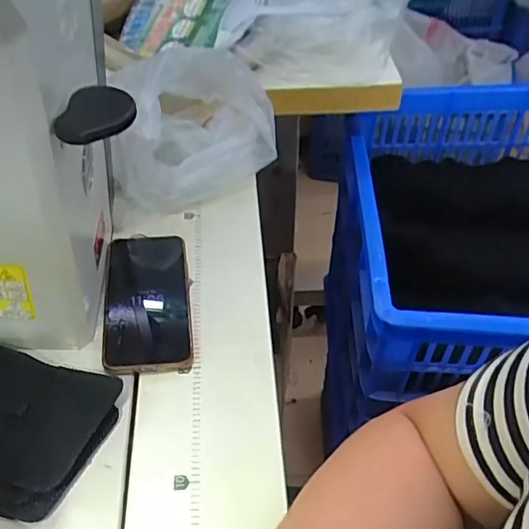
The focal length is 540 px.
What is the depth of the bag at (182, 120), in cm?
58.3
